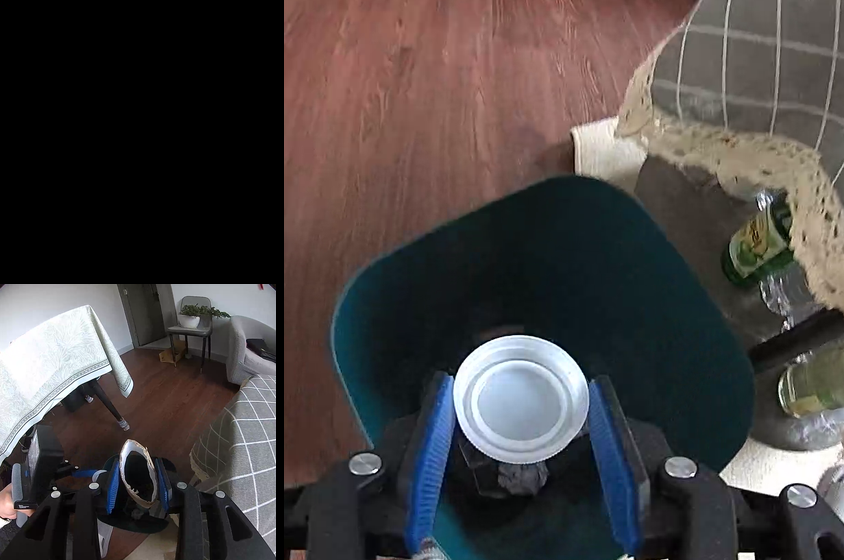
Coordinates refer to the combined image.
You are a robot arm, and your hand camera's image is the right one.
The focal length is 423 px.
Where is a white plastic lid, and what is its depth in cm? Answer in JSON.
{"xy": [521, 408], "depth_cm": 11.7}
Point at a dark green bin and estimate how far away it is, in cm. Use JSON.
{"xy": [544, 271], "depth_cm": 39.4}
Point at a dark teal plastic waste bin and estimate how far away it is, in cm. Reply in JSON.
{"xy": [688, 304], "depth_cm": 27.8}
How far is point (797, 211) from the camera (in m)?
0.189
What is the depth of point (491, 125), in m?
0.655
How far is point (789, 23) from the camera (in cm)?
15.5
